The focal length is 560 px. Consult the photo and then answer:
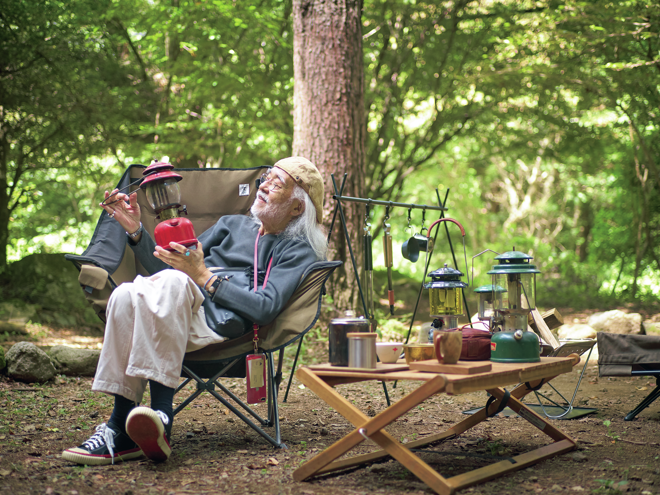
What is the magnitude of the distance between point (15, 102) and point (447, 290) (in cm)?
511

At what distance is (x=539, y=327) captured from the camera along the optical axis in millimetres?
2731

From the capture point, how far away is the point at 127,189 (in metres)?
2.67

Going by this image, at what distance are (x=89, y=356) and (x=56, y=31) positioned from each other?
11.8 ft

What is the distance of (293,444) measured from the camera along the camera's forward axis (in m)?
2.26

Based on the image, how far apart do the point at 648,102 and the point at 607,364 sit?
480cm

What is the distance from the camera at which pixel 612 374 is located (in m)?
2.60

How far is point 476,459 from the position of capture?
6.78 feet

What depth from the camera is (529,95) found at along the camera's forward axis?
6919 millimetres

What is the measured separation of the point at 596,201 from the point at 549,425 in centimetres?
1072

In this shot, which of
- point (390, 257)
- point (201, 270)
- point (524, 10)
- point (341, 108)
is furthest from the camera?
point (524, 10)

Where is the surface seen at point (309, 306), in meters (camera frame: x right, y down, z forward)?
(-0.08, 0.23, 2.22)

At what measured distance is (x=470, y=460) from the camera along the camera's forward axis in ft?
6.71

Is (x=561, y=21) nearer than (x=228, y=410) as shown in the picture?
No

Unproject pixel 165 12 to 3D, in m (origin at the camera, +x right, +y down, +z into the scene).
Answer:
(-1.66, -2.37, 5.68)

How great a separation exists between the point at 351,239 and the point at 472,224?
32.0 feet

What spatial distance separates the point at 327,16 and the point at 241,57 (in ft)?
7.74

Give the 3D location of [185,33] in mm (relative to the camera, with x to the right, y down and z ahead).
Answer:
(-1513, -2241, 5898)

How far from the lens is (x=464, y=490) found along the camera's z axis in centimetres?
171

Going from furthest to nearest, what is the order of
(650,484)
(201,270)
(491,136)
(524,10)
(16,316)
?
(491,136) → (524,10) → (16,316) → (201,270) → (650,484)

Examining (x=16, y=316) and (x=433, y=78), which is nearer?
(x=16, y=316)

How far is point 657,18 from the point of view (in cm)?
476
